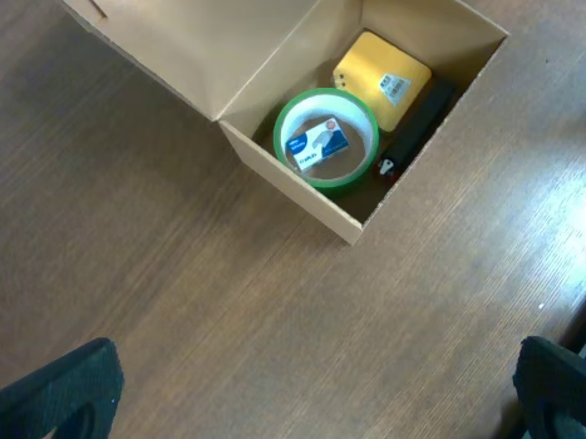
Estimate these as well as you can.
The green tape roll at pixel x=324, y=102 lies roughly 30.1 cm from the fingertips.
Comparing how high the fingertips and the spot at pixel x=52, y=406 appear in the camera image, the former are higher.
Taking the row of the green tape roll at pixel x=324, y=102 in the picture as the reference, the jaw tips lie below it.
